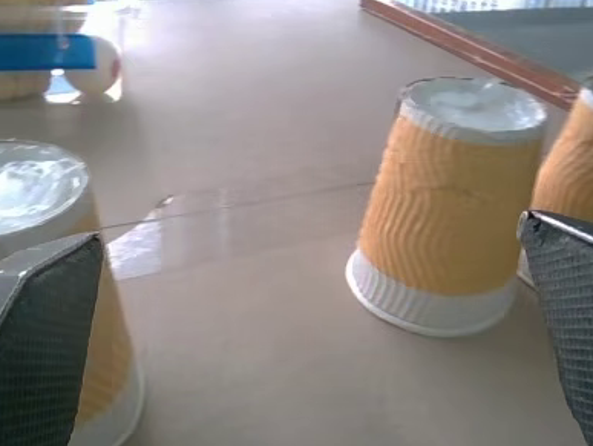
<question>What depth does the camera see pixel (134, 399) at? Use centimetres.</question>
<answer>About 20.1 cm.</answer>
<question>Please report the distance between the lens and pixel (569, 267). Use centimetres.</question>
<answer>Maybe 8.9 cm.</answer>
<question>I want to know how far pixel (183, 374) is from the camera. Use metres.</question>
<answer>Estimated at 0.219 m.</answer>
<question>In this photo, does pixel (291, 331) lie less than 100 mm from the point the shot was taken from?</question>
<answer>No.</answer>
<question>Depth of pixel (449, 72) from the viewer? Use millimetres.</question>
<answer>About 508 mm.</answer>
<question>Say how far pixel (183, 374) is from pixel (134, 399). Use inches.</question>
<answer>About 0.9 in, straight-line.</answer>
